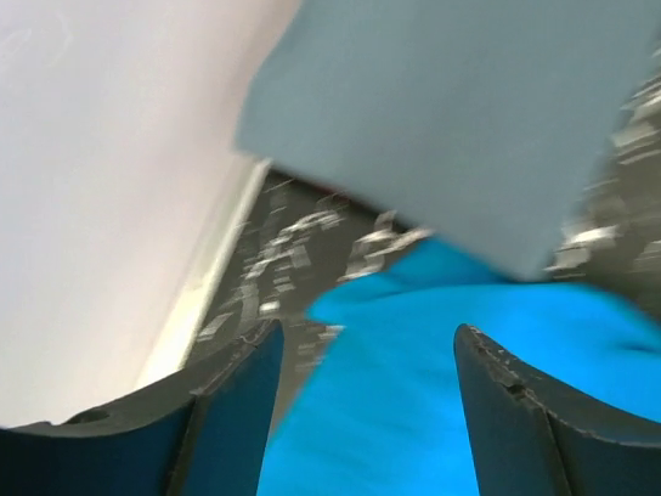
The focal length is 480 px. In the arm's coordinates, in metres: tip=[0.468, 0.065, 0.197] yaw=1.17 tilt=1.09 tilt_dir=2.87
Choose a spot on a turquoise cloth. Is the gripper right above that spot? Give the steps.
Turquoise cloth: at (367, 478)
Spot straight below the gripper: (433, 360)
Error right in the image ≈ -0.046 m
Error up in the image ≈ -0.080 m
Image right, in the arm's axes = (cos(yaw), sin(yaw)) = (cos(1.17), sin(1.17)) = (0.390, 0.921)
Image up, in the arm's axes = (-sin(yaw), cos(yaw)) = (-0.921, 0.390)
Move = error right × image right + error up × image up = -0.046 × (0.390, 0.921) + (-0.080) × (-0.921, 0.390) = (0.056, -0.074) m
Target = tip + move = (0.468, 0.065) + (0.056, -0.074) = (0.524, -0.009) m
Distance to move = √(0.056² + (-0.074)²) = 0.093 m
Lined up (within 0.02 m)? 0.093 ≥ 0.02, so no
